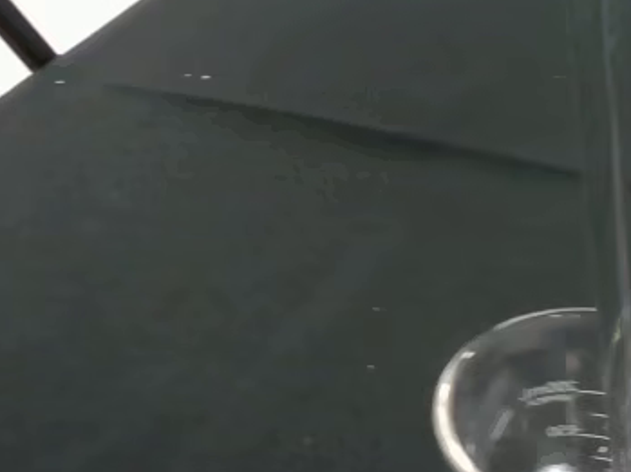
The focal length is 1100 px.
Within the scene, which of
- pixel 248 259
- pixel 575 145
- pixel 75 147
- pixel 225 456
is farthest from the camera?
pixel 75 147

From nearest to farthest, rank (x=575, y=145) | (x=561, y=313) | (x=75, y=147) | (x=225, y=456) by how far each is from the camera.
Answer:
(x=561, y=313), (x=225, y=456), (x=575, y=145), (x=75, y=147)

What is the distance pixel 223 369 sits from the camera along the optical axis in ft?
1.344

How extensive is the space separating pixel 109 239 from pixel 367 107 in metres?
0.144

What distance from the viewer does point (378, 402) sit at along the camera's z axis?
1.266 ft

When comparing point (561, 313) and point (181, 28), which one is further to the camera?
point (181, 28)

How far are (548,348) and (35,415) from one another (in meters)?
0.208

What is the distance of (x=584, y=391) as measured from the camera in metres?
0.283

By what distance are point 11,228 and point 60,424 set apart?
130 mm

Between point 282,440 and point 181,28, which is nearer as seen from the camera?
point 282,440

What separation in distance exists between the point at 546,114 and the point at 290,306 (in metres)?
0.169

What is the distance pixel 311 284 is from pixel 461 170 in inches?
3.77

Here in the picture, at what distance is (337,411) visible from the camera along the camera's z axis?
15.17 inches

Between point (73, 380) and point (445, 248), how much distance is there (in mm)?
154

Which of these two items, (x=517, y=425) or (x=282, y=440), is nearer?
(x=517, y=425)

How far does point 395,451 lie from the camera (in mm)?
367

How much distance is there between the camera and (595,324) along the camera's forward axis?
0.270 m

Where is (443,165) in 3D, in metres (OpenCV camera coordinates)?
(0.058, -0.032, 0.496)

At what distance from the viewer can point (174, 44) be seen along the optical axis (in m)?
0.620

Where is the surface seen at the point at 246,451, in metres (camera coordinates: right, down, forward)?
(-0.023, 0.074, 0.377)

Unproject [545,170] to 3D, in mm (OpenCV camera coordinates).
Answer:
(101, -29, 483)

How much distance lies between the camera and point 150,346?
42.6cm

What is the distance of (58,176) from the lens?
52.9 centimetres
